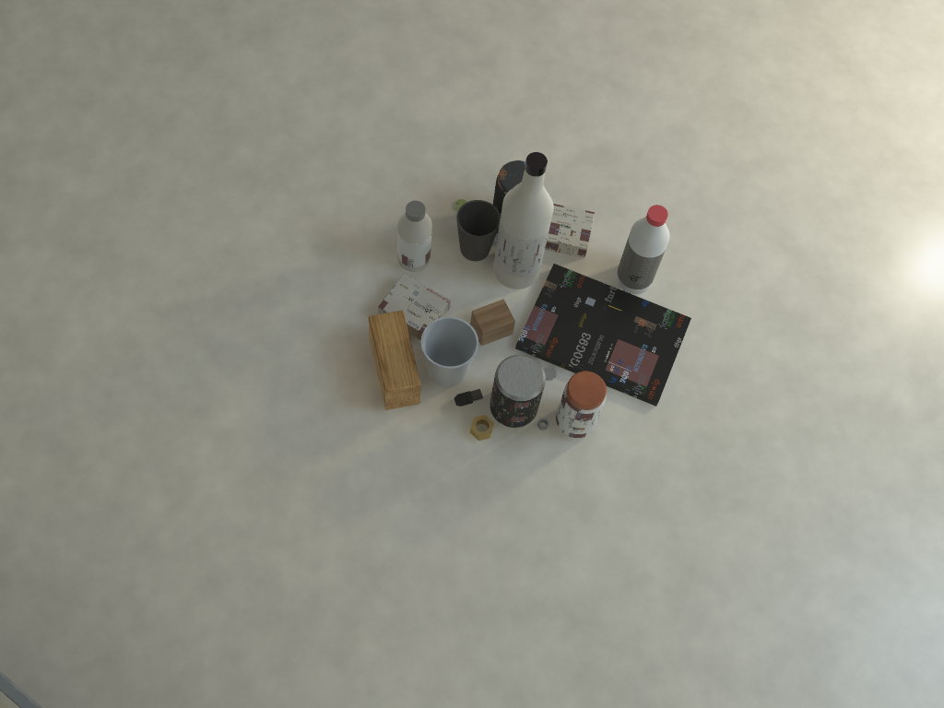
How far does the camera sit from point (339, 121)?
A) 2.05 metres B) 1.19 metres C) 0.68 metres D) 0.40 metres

A

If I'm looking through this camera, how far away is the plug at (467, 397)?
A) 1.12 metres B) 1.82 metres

B

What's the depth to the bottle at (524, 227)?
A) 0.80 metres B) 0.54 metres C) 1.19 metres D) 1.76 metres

D

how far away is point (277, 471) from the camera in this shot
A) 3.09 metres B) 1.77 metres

B

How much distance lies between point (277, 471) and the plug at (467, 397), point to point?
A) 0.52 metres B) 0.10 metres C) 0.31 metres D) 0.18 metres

C

